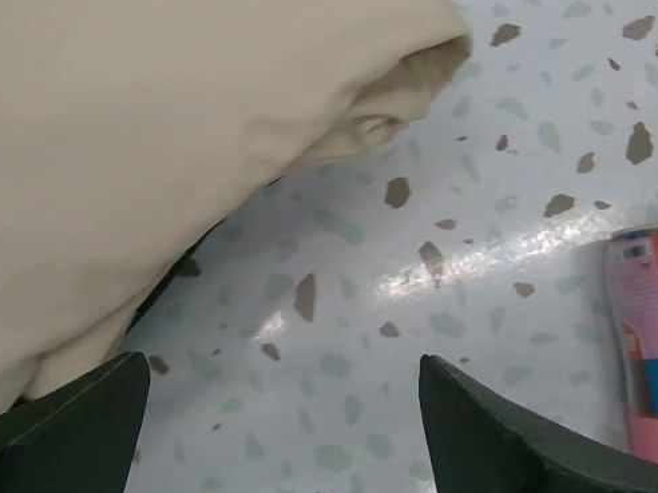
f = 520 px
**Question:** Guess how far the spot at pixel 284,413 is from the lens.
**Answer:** 11.3 in.

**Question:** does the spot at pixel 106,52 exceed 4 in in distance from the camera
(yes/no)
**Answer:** Yes.

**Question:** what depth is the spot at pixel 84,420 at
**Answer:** 3.9 in.

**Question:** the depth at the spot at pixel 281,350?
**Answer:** 11.5 in.

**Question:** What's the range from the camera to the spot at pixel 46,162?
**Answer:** 6.0 in.

